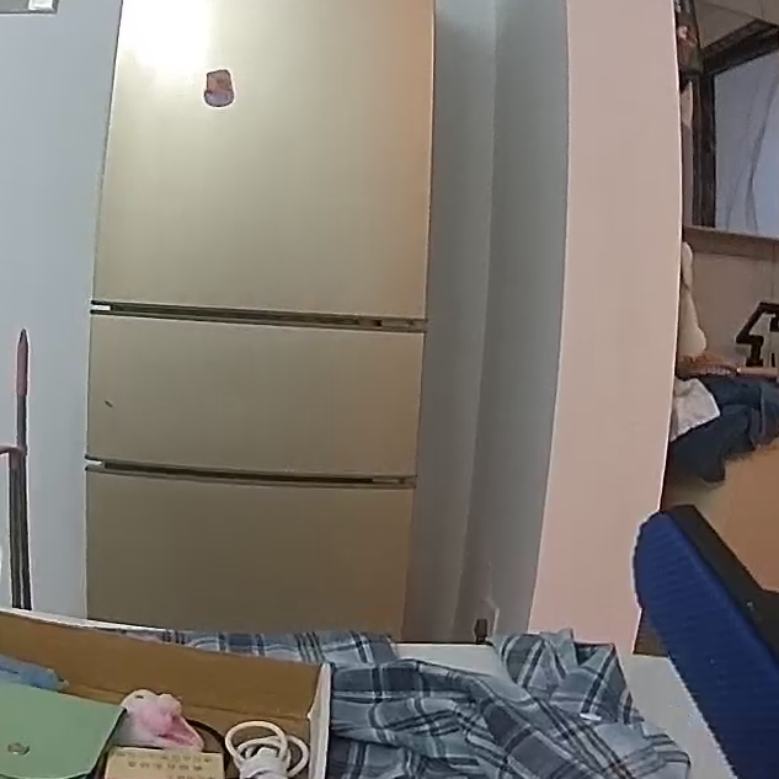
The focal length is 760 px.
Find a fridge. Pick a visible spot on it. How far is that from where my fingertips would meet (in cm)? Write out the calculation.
Where the fingertips would meet: pixel (316, 496), depth ≈ 12.9 cm
Fridge: pixel (262, 235), depth ≈ 116.6 cm
Ahead = object depth − fingertip depth = 116.6 − 12.9 = 103.7 cm
Right of the fingertips ≈ -7.5 cm
Down from the fingertips ≈ -11.8 cm
Distance = √(ahead² + right² + down²) = √(103.7² + (-7.5)² + (-11.8)²) = 104.6 cm
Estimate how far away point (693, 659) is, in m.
0.086
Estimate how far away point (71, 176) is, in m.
1.663
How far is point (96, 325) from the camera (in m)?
1.148
